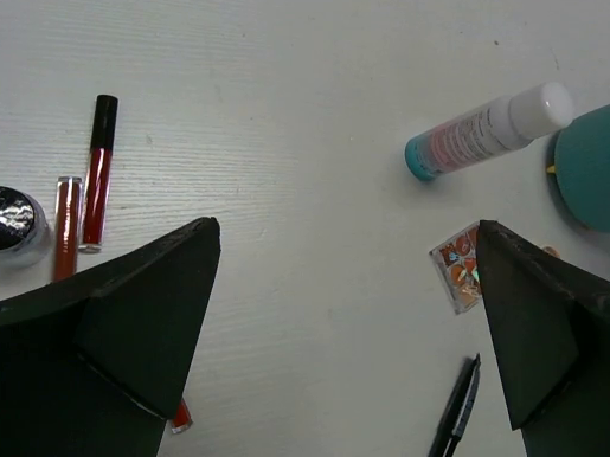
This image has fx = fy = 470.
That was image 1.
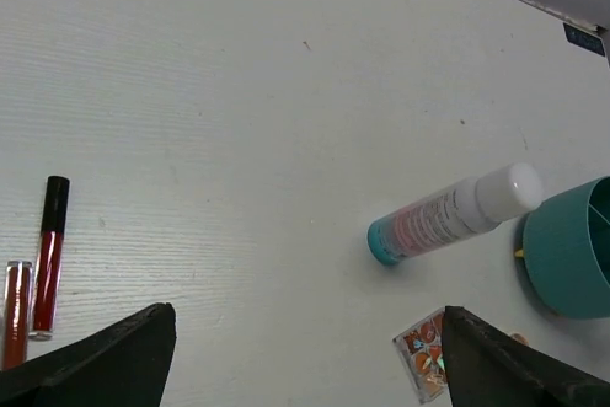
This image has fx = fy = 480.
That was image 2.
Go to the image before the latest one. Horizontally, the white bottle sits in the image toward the right.
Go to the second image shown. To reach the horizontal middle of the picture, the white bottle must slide left.
